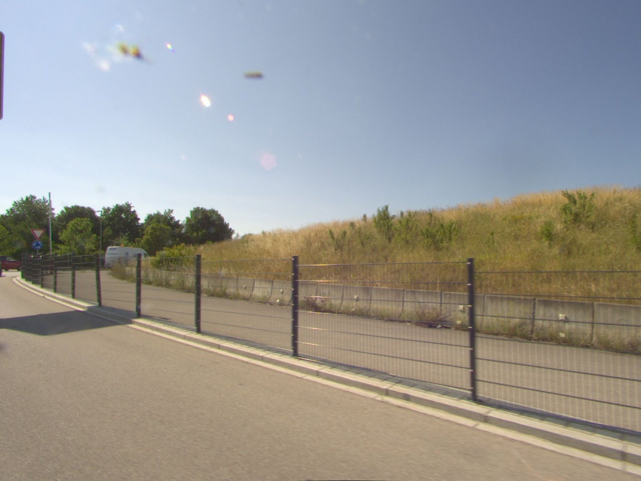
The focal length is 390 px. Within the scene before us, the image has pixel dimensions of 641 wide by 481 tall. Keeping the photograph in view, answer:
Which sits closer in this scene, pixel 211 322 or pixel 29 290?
pixel 211 322

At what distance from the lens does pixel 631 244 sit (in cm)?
1162

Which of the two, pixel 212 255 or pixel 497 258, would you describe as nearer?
pixel 497 258

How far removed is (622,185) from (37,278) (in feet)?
87.4

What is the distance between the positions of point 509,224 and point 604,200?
4.76 metres

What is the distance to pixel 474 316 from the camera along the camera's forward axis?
329 inches

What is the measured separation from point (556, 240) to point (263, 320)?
34.0 ft

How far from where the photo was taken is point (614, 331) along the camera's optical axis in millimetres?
6670

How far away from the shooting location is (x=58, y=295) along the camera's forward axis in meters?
13.0

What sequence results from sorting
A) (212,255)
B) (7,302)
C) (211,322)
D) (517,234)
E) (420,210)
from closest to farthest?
(211,322) < (7,302) < (517,234) < (420,210) < (212,255)

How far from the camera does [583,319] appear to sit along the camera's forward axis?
23.1 ft

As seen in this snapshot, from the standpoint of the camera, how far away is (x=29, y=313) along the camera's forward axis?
978 centimetres

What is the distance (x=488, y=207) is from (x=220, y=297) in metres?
15.1

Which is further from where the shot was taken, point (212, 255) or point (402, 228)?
point (212, 255)

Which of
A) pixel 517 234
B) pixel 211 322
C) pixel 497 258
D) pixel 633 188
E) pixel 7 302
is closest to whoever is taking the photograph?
pixel 211 322

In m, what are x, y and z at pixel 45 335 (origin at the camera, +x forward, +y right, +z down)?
(7.35, -4.92, 1.64)

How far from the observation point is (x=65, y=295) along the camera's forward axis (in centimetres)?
1306

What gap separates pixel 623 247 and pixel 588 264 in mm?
1817

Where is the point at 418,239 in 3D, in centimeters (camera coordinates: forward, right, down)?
(1724, 438, -3)

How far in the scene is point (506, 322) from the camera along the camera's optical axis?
25.6 feet

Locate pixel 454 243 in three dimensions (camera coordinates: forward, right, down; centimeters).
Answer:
(1595, 555, 10)

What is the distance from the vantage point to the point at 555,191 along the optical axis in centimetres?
1943

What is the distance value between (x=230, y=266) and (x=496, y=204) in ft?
52.1
